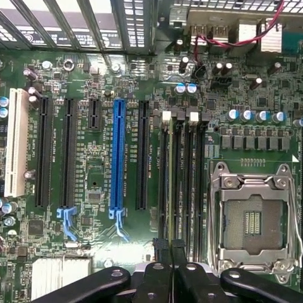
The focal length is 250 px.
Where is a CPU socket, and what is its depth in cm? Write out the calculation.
Location: (253, 220)
Opposite edges: (207, 221), (298, 224)
Span in pixels = √((298 − 207)² + (224 − 221)²) = 91 px
Physical span ≈ 7.7 cm
Depth = focal length × physical span ÷ span in pixels = 250 × 7.7 ÷ 91 = 21.2 cm
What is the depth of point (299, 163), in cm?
21.7
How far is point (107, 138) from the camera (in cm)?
21.1
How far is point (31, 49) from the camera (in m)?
0.210
